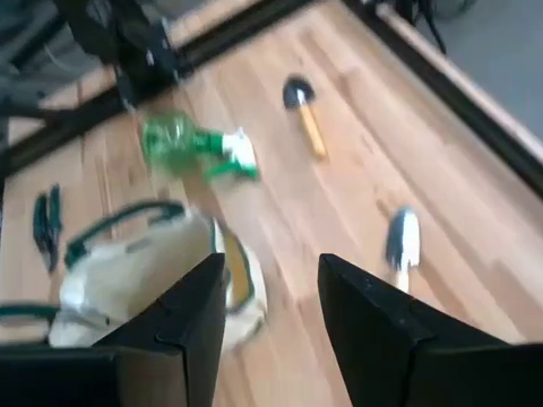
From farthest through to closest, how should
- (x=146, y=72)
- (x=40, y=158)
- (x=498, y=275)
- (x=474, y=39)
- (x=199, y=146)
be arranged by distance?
(x=474, y=39) > (x=40, y=158) > (x=146, y=72) > (x=199, y=146) > (x=498, y=275)

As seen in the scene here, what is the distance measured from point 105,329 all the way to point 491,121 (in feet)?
1.596

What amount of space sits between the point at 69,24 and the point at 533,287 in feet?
2.256

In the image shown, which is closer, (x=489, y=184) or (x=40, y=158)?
(x=489, y=184)

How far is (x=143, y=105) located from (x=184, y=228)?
416mm

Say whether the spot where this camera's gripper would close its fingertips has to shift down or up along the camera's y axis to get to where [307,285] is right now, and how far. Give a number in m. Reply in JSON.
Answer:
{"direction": "down", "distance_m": 0.076}

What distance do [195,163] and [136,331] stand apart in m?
0.521

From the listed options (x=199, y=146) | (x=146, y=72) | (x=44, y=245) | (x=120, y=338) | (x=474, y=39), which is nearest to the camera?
(x=120, y=338)

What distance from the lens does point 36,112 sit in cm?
63.4

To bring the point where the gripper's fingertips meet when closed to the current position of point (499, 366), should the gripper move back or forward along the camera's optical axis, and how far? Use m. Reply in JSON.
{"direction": "back", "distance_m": 0.066}

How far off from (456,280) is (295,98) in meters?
0.336

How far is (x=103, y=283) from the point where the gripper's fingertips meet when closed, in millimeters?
332

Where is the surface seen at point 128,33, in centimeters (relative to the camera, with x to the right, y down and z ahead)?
(-24.0, -28.6, 59.1)

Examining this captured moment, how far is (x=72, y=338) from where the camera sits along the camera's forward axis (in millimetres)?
329

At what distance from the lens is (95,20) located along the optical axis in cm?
54.0

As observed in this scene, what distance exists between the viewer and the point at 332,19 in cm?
62.7

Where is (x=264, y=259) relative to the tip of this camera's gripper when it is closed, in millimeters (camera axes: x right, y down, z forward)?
(-12, 51, 346)

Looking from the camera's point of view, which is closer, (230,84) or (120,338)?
(120,338)

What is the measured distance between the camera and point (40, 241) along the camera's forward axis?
0.581 m

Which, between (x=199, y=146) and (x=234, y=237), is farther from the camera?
(x=199, y=146)

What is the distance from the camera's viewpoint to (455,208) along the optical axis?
417mm

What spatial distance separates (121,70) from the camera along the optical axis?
2.186 feet

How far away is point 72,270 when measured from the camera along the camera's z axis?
347mm

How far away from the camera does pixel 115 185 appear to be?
599mm

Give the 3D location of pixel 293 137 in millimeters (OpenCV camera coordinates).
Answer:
(31, -96, 533)

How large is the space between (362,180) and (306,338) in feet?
0.666

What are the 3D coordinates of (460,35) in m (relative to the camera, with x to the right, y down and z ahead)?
(0.846, -0.755, 1.695)
